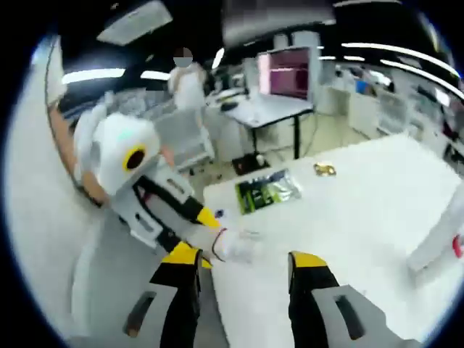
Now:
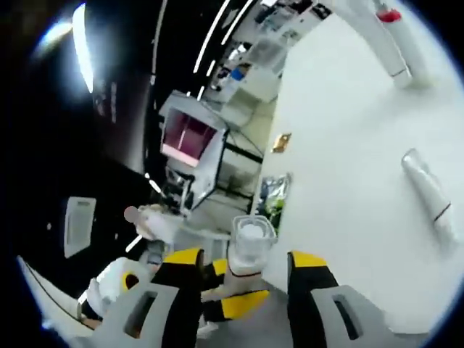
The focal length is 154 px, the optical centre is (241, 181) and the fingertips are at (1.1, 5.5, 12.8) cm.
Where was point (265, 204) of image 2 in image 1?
[267, 184]
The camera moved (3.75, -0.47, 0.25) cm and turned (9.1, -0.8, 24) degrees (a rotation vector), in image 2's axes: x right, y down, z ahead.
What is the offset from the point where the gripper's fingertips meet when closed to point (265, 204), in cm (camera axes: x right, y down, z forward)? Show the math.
In image 1: (267, 184)
Lens distortion: small
With the camera's turn undone = (267, 184) rotated by (-9.1, 0.8, -24) degrees = (273, 197)
Shift in x = 273 - 265 = 8 px, too small to triangulate
Estimated depth: about 37.4 cm
Right of the camera: about 6.0 cm
Down from the camera: about 5.6 cm
Offset = (right, down, depth) - fingertips = (6.0, 5.6, 37.4) - (1.1, 5.5, 12.8) = (4.9, 0.1, 24.6) cm
Would closing now pinch that exact spot? no
